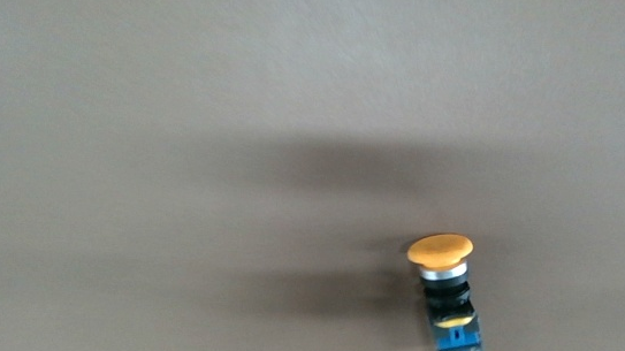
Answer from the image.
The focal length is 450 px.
the orange cap width across = 3.8 cm
range to the orange cap = 26.9 cm
